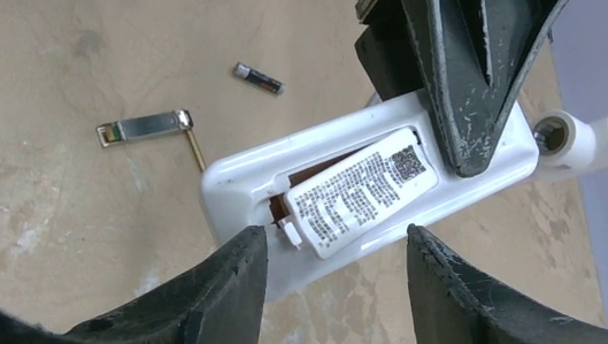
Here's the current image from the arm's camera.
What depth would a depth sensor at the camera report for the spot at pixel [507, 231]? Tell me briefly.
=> That's 532 mm.
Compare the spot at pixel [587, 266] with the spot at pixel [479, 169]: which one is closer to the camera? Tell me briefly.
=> The spot at pixel [479, 169].
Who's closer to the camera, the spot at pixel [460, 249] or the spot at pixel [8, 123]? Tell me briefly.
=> The closer one is the spot at pixel [8, 123].
